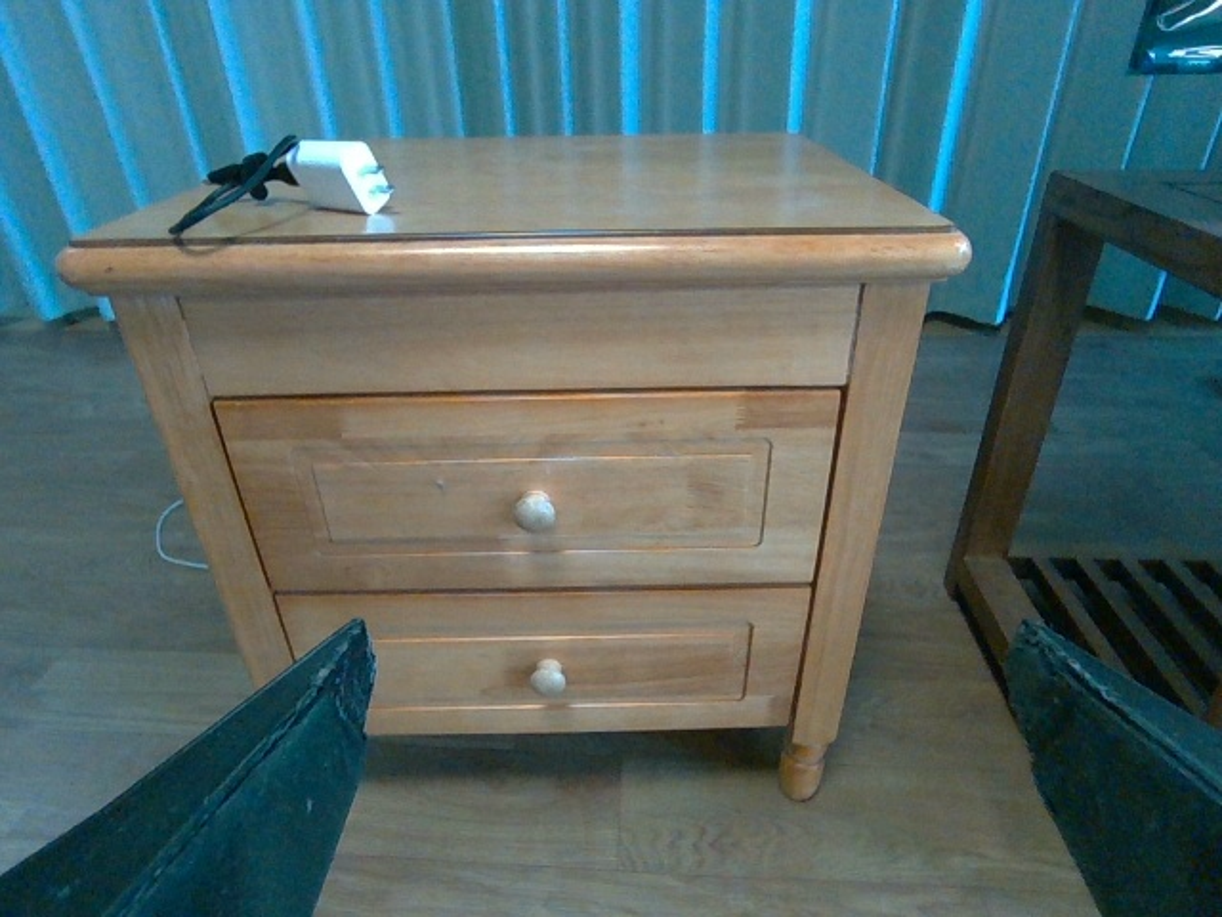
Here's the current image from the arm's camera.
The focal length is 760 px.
A ruler laid along the drawer @ 499,491 would read about 14.5 inches.
The range from the camera to the drawer @ 499,491 is 18.8 inches.
